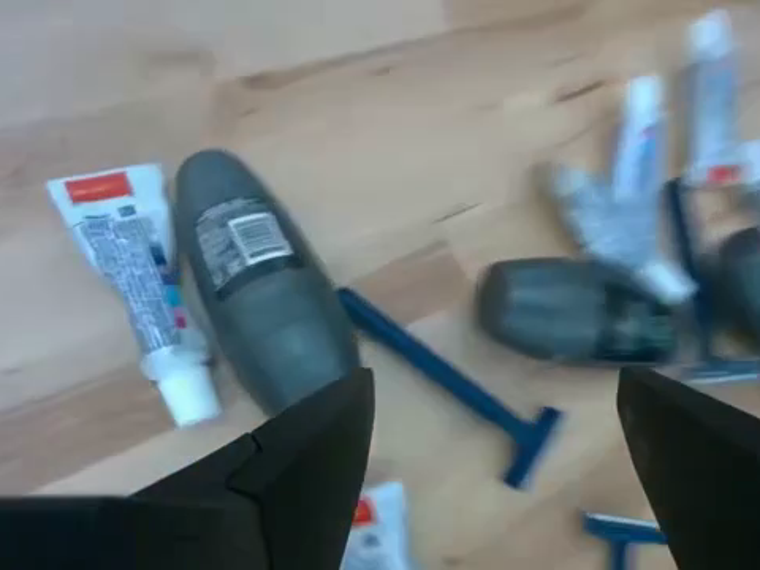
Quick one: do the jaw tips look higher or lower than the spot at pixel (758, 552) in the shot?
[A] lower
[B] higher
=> B
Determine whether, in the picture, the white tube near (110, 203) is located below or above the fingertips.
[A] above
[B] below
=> A
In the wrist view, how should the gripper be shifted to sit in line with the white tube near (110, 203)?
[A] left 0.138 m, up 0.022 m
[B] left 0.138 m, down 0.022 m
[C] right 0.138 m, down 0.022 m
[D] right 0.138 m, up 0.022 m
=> A
